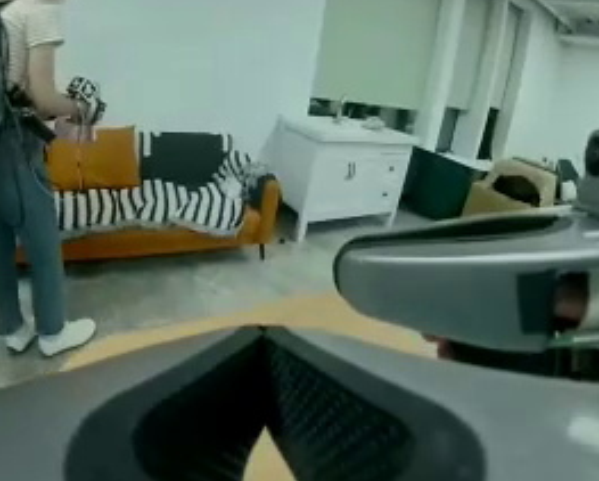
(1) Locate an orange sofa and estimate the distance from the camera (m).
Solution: (206,238), 1.78 m
